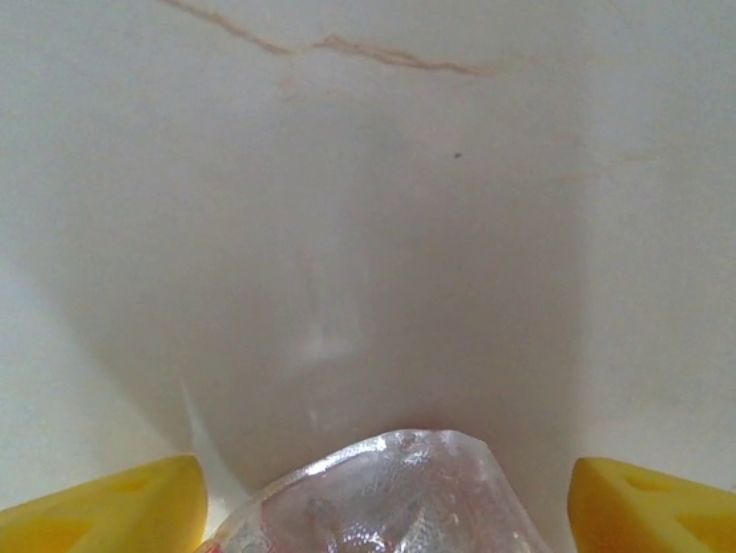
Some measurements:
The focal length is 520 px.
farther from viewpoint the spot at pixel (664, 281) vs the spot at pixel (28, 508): the spot at pixel (664, 281)
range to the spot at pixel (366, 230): 89 millimeters
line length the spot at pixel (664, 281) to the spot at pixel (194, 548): 97 millimeters
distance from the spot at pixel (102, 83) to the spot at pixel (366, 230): 46 millimeters
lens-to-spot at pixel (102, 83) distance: 80 millimeters
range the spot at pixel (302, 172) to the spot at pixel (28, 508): 63 millimeters
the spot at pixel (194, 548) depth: 87 millimeters
